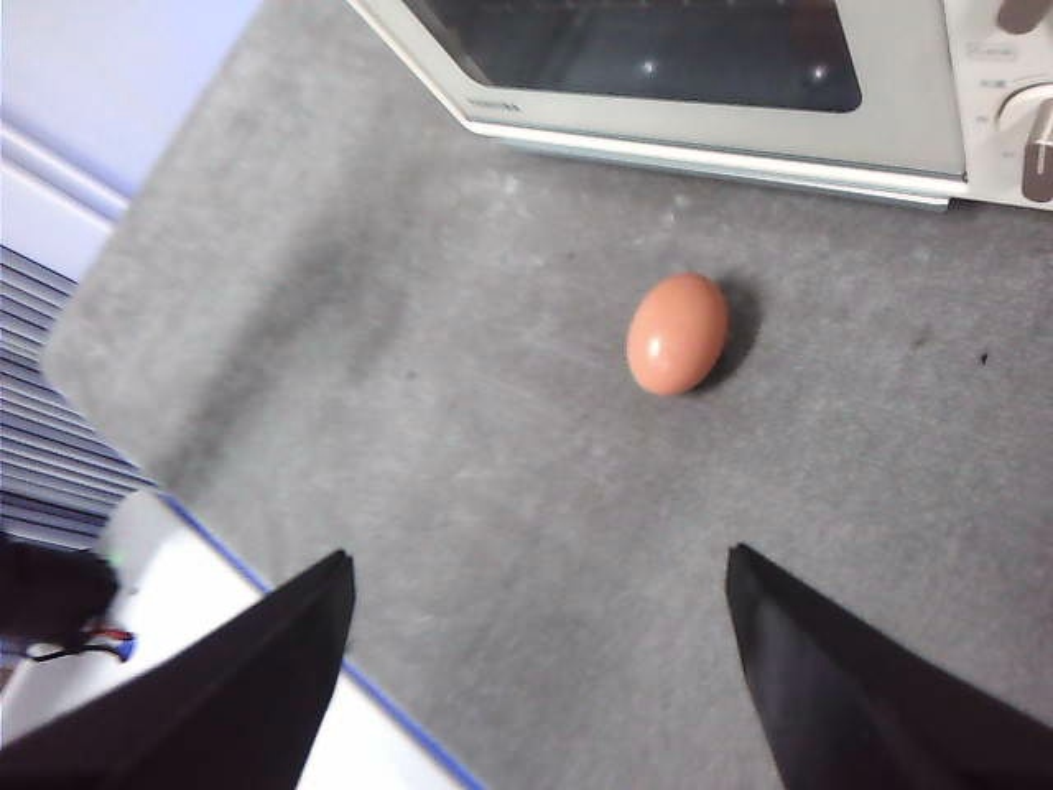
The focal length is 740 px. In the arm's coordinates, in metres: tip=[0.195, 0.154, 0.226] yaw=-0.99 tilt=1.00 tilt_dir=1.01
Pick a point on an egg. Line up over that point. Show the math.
Egg: at (678, 329)
Going straight down, the gripper lands at: (840, 703)
Error right in the image ≈ -0.032 m
Error up in the image ≈ 0.152 m
Image right, in the arm's axes = (cos(yaw), sin(yaw)) = (cos(-0.99), sin(-0.99)) = (0.549, -0.836)
Image up, in the arm's axes = (-sin(yaw), cos(yaw)) = (0.836, 0.549)
Move = error right × image right + error up × image up = -0.032 × (0.549, -0.836) + 0.152 × (0.836, 0.549) = (0.110, 0.110) m
New position = tip + move = (0.195, 0.154) + (0.110, 0.110) = (0.305, 0.264) m
Distance to move = √(0.110² + 0.110²) = 0.156 m
Lined up before moving (within 0.02 m)? 0.156 ≥ 0.02, so no
